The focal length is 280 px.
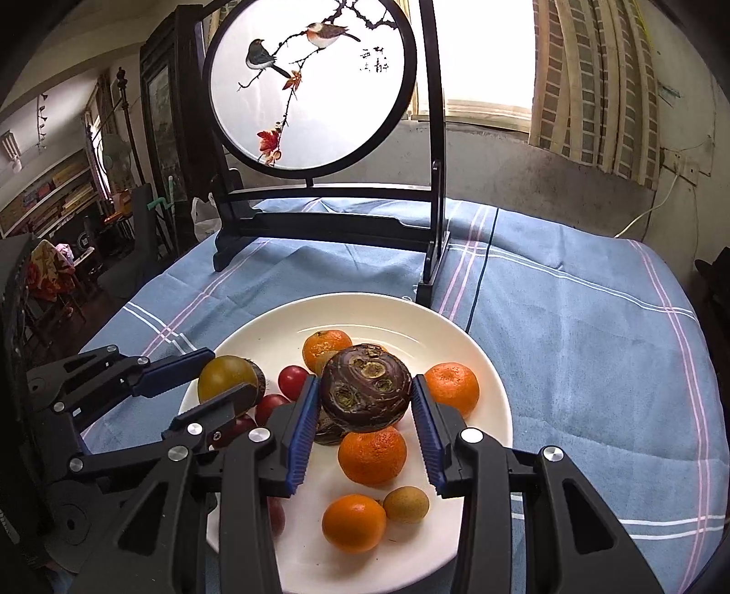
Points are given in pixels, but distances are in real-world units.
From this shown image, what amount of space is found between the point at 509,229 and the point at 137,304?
0.642m

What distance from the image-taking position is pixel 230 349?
24.2 cm

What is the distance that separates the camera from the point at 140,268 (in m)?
1.390

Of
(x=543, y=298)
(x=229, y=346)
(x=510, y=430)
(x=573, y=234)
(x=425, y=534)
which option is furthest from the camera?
(x=573, y=234)

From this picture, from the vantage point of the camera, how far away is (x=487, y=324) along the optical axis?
27.7 cm

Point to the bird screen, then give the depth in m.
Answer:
(309,86), 0.249 m

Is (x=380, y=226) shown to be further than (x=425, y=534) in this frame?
Yes

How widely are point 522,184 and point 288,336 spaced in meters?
0.914

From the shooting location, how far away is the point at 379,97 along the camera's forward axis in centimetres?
24.3

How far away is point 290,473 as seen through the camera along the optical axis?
68 mm

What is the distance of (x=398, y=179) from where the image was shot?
97.9 cm

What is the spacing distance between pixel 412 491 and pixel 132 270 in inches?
77.94

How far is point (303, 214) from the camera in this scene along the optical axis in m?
0.384

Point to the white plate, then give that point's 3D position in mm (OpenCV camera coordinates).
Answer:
(484,366), at (90, 42, 199)

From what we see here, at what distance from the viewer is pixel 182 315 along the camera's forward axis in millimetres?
334

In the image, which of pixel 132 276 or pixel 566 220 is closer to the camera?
pixel 566 220

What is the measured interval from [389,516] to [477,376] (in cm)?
12.1

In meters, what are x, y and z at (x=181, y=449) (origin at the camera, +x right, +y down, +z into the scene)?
(-0.057, 0.042, 0.065)

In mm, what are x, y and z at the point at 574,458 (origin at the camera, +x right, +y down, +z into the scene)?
(166, 117, 156)
